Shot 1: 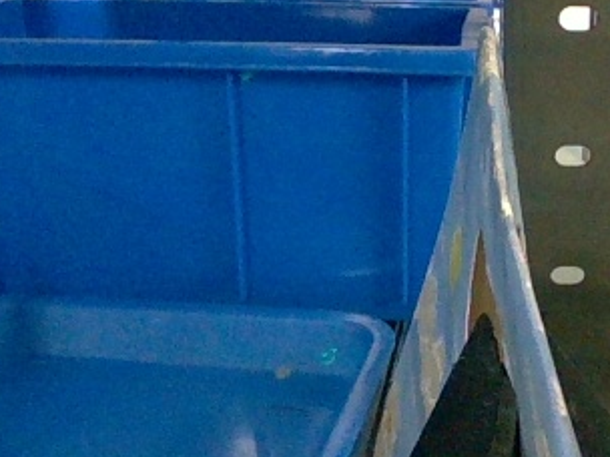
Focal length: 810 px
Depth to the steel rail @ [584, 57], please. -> approx. 249 mm
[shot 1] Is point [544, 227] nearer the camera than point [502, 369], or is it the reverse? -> point [502, 369]
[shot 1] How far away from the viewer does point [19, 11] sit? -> approx. 849 mm
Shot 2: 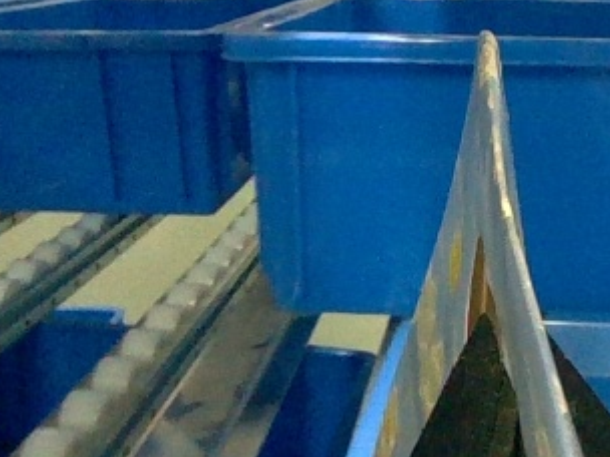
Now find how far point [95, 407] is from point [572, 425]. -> approx. 437 mm
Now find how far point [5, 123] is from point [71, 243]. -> approx. 122 mm
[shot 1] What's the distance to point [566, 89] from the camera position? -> approx. 256 mm
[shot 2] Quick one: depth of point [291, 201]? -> approx. 467 mm
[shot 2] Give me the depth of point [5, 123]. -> approx. 759 mm
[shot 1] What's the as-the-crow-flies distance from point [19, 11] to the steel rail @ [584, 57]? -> approx. 727 mm
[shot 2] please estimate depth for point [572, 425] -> approx. 73 mm
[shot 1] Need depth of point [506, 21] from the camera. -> approx. 264 mm
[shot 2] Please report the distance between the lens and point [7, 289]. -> approx. 680 mm
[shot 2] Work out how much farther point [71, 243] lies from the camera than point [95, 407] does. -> approx. 279 mm
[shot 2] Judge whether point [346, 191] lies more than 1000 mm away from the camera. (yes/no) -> no
